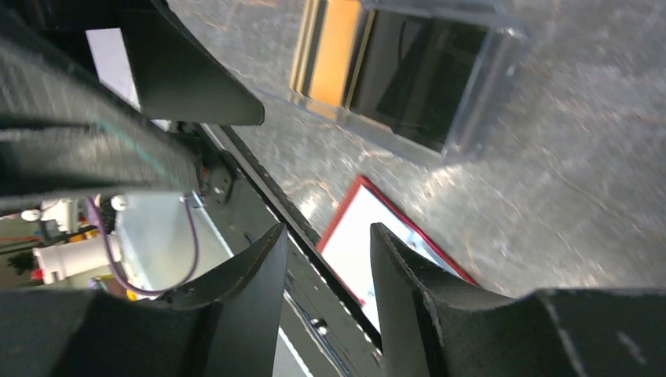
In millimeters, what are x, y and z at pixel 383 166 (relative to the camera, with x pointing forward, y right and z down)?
(300, 46, -20)

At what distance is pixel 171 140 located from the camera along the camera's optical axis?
117 mm

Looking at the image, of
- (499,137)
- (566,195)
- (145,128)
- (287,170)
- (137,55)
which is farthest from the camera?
(287,170)

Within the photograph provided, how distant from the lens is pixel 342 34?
11.42 inches

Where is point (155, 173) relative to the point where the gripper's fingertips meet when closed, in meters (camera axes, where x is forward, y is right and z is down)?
(-0.029, -0.062, -0.023)

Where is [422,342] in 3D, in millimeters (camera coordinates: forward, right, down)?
(66, 18, 30)

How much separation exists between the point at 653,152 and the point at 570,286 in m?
0.09

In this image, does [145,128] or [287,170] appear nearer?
[145,128]

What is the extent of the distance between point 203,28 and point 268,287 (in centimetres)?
47.8

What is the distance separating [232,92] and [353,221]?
0.18m

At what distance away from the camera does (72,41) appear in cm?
16.6

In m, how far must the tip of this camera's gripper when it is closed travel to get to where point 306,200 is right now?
0.23

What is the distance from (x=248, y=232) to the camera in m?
0.46

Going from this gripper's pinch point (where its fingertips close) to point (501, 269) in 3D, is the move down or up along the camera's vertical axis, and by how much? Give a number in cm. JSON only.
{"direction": "down", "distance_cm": 4.0}

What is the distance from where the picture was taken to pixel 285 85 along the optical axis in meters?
0.37

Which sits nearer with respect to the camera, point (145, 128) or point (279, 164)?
point (145, 128)

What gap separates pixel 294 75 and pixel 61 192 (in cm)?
24.7

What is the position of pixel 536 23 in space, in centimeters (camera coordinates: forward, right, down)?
(20.9, 12.7, -10.4)

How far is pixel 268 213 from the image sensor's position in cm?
42.1

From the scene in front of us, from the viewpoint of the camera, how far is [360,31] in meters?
0.29

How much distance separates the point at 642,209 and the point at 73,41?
313 mm

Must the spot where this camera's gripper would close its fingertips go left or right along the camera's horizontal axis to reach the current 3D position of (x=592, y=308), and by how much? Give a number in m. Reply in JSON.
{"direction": "right", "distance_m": 0.026}

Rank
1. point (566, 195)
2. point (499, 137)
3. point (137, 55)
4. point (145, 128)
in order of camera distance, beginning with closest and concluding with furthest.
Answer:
1. point (145, 128)
2. point (137, 55)
3. point (566, 195)
4. point (499, 137)

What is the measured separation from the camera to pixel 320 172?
13.92 inches

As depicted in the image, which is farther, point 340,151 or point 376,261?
point 340,151

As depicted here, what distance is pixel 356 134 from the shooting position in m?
0.31

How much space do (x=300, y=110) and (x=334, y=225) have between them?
127 mm
